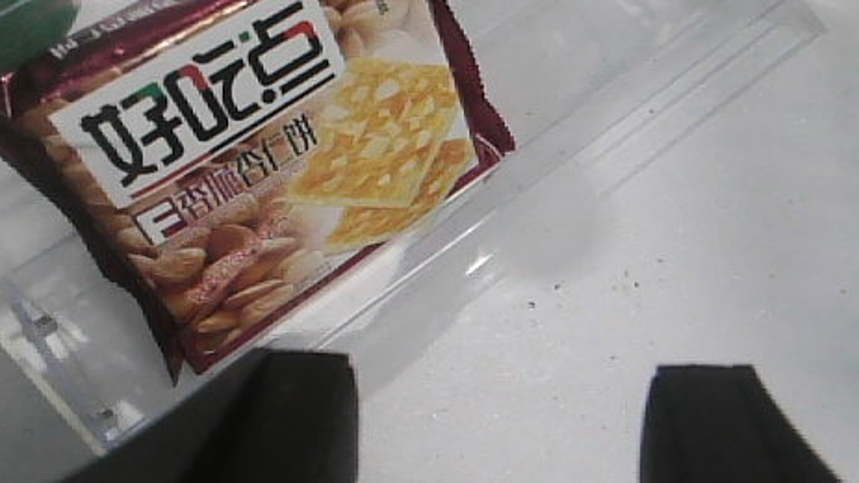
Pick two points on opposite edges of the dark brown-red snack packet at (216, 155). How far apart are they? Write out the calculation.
Physical span ≈ 13.5 cm
Opposite edges: (82, 235), (453, 16)
Span in the image = √((453 − 82)² + (235 − 16)²) = 431 px
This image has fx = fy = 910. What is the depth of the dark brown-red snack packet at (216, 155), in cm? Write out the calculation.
Distance = focal length × physical span / span in the image = 910 × 13.5 / 431 = 28.5 cm
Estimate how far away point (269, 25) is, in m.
0.262
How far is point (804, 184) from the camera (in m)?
0.372
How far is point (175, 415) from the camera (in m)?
0.096
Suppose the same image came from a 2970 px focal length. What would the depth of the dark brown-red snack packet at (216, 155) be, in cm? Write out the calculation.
Distance = focal length × physical span / span in the image = 2970 × 13.5 / 431 = 93.0 cm
